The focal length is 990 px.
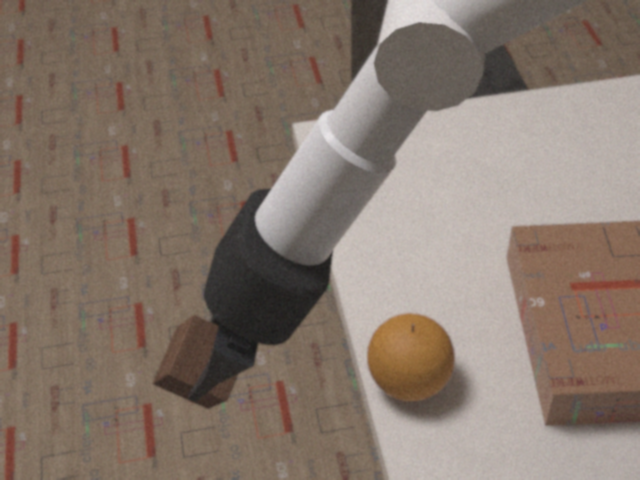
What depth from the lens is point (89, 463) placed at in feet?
5.941

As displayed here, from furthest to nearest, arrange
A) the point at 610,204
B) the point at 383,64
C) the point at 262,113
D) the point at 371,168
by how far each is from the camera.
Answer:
the point at 262,113 > the point at 610,204 > the point at 371,168 > the point at 383,64

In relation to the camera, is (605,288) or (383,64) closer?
(383,64)

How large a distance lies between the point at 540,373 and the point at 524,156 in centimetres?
33.6

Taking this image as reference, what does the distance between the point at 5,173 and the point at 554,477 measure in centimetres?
180.4

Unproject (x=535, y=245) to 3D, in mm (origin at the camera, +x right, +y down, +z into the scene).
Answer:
(218, 6, 1002)

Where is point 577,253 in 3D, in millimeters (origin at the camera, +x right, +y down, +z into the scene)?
(258, 14, 993)

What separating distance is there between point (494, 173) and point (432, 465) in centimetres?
39.8

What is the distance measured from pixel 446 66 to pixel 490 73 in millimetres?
1396

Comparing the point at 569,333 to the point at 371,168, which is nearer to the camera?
the point at 371,168

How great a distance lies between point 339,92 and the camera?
8.362 feet

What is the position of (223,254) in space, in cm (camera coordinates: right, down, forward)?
(-5.6, 0.8, 57.2)

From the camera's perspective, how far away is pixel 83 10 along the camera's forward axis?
9.293 feet

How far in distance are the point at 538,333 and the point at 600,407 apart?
0.086 metres

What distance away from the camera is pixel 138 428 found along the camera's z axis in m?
1.861

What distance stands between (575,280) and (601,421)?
14.0cm

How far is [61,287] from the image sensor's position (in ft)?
6.914

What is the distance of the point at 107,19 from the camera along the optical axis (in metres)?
2.799

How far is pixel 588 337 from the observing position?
3.017 feet

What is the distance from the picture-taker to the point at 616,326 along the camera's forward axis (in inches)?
36.53

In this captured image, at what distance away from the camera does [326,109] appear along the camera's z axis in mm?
2502

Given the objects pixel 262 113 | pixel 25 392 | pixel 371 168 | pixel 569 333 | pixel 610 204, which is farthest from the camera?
pixel 262 113

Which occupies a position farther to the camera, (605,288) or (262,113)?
(262,113)
